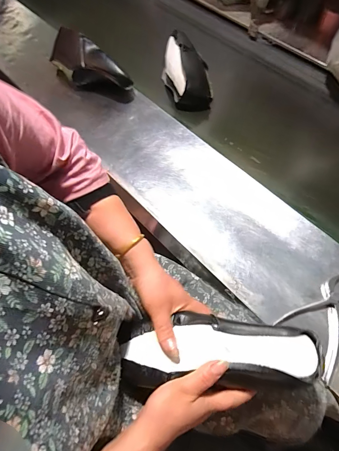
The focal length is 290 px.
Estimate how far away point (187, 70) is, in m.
0.774
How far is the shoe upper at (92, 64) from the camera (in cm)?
74.2
